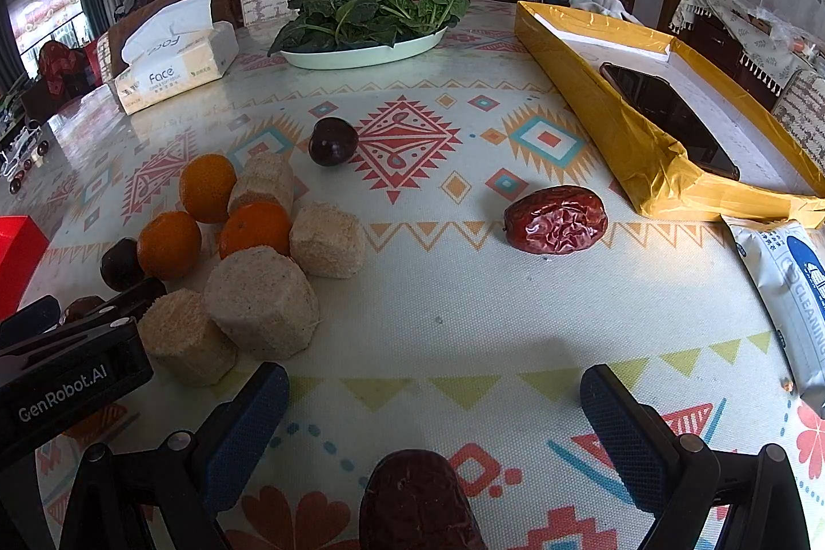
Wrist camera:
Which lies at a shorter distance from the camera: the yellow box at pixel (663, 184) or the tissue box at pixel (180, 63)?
The yellow box.
